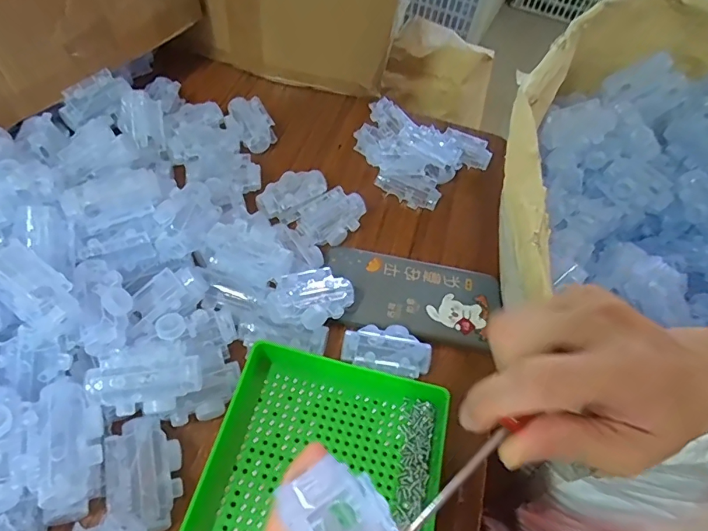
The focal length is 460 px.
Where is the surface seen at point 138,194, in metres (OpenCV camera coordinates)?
(-0.170, -0.056, 0.368)

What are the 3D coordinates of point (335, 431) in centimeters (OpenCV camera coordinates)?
(-1.4, 12.2, 34.1)

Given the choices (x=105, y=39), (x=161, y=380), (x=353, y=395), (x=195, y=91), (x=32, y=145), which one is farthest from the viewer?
(x=195, y=91)

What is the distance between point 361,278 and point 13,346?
26.2cm

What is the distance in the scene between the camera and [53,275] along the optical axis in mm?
306

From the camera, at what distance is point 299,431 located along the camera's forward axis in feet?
1.108

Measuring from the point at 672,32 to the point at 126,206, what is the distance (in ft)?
2.028

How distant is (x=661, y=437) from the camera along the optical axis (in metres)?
0.187

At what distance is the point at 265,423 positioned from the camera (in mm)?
338

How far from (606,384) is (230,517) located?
9.75 inches

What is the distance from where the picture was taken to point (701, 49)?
535 mm

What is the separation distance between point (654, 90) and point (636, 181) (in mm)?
126

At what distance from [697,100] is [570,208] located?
0.212 m

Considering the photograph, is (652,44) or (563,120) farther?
(652,44)

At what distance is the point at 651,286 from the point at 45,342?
17.98 inches

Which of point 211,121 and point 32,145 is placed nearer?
point 32,145

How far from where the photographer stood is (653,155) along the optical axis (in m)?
0.503

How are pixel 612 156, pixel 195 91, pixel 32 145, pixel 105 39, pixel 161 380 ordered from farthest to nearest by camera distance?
pixel 195 91 → pixel 612 156 → pixel 105 39 → pixel 32 145 → pixel 161 380

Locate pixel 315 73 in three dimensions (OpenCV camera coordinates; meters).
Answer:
(-0.046, -0.233, 0.563)

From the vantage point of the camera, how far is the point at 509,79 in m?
2.481

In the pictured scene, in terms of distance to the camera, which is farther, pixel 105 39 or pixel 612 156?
pixel 612 156

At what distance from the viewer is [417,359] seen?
36.9 cm

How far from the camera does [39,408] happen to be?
287 mm
